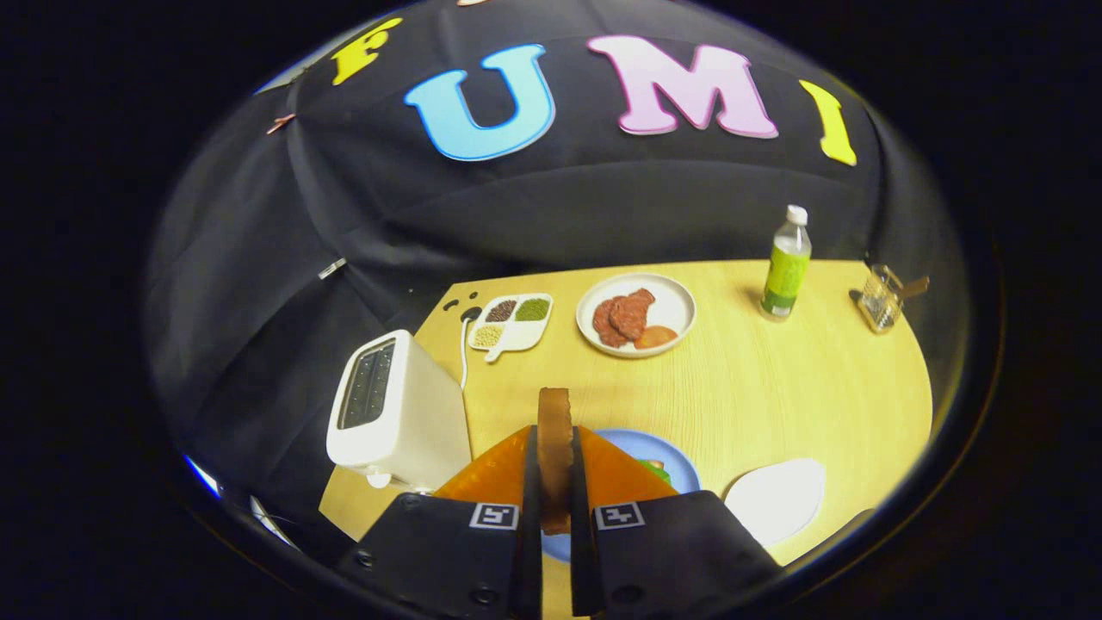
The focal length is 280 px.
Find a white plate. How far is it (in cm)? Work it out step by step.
Pixel: (671, 313)
Edges: (576, 315), (695, 315)
Apparent span = 695 - 576 = 119 px
Actual span: about 20.7 cm
Distance = focal length * actual span / apparent span = 280 * 20.7 / 119 = 48.7 cm
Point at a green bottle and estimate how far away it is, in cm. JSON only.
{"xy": [789, 257], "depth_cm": 28.9}
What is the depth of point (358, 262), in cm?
77.1
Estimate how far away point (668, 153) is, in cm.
43.2
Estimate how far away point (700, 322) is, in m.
0.431
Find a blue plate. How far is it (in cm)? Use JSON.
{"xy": [640, 444], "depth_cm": 29.1}
